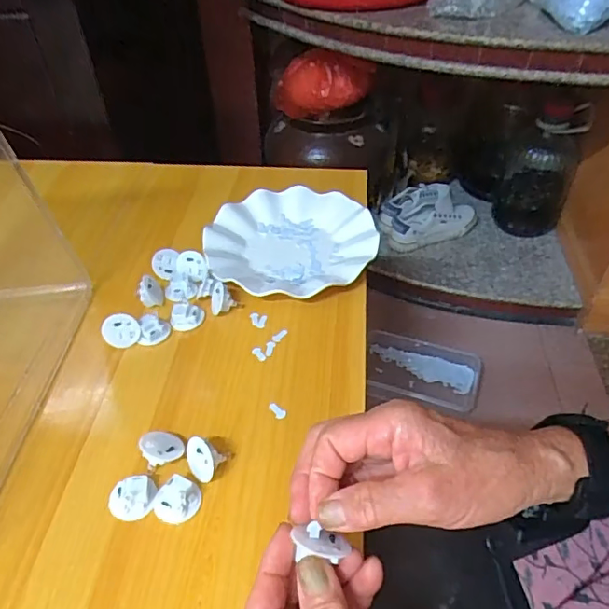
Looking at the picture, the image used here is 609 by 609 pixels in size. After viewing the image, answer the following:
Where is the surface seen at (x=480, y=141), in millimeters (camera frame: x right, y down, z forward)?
(492, -456, 1464)

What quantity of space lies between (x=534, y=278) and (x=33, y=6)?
1093mm

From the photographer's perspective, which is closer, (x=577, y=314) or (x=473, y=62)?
(x=473, y=62)

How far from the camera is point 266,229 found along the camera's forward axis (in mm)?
614

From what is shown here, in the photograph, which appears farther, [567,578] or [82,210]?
[82,210]

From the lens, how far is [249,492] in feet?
1.264

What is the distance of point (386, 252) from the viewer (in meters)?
1.282

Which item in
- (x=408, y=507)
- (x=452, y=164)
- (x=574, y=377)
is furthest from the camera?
(x=452, y=164)

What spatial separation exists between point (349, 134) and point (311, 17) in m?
0.312

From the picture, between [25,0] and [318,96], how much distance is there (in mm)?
633

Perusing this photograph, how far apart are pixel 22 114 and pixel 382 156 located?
86.1 centimetres

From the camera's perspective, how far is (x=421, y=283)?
123.9 centimetres

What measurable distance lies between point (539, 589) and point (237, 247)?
41.6 cm

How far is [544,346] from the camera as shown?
3.812ft

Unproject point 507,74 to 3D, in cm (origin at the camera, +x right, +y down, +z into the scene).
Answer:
(34.0, -38.6, 87.8)

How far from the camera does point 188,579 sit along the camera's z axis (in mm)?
341

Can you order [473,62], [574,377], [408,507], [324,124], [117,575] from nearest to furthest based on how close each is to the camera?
1. [408,507]
2. [117,575]
3. [473,62]
4. [574,377]
5. [324,124]

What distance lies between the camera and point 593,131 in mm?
1104

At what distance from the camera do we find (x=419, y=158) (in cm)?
146.8

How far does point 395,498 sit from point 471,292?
3.335ft

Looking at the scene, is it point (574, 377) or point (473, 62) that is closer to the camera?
point (473, 62)

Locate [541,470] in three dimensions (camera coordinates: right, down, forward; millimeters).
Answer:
(124, 87, 275)

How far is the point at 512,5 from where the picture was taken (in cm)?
97.4
